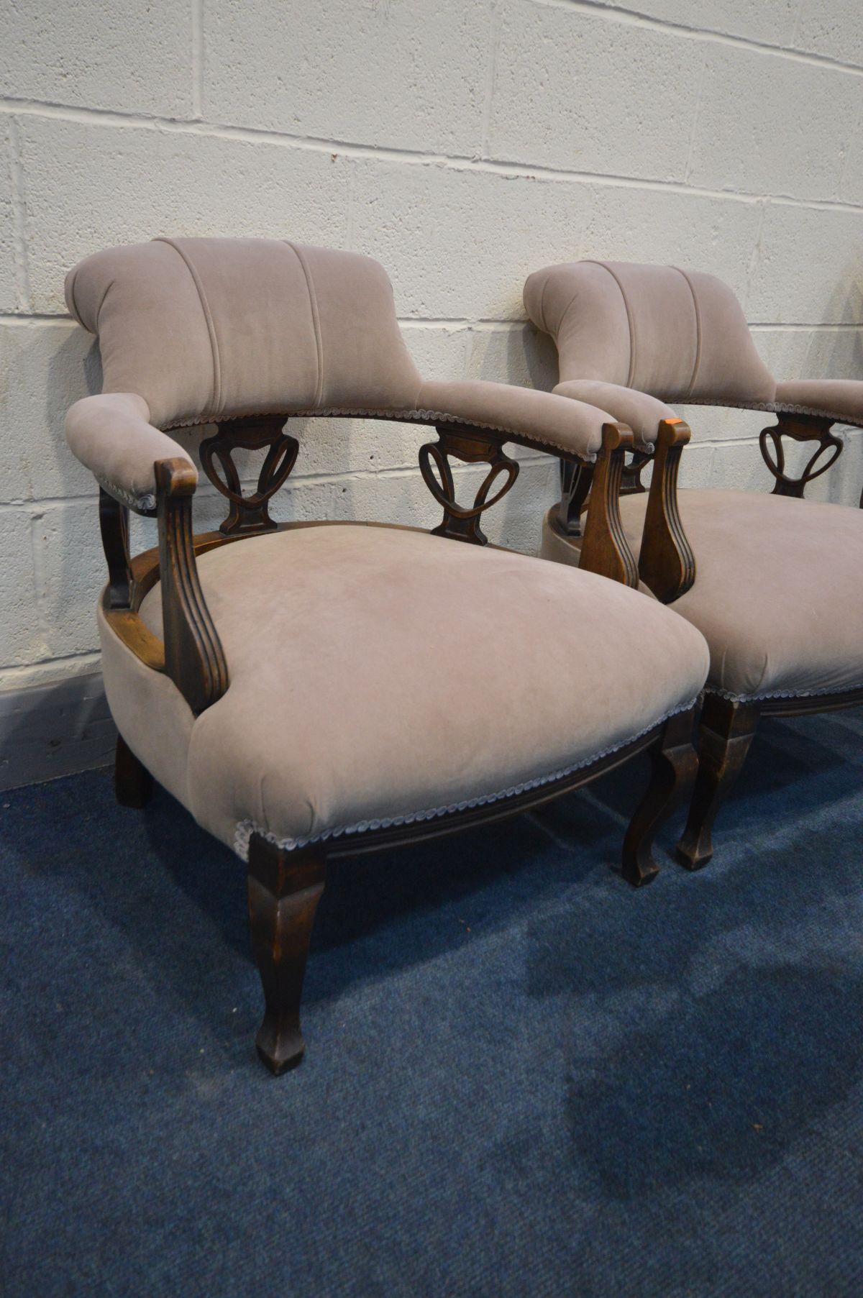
Of the upholstered tub chair located at x=345, y=609 and the rolled back cushion located at x=243, y=327, the more distant from the viewpoint is the rolled back cushion.
Between the rolled back cushion located at x=243, y=327 and the upholstered tub chair located at x=345, y=609, the distance is 0.5 m.
The seat cushion located at x=408, y=680 lies at roughly 1.1 m from the camera.
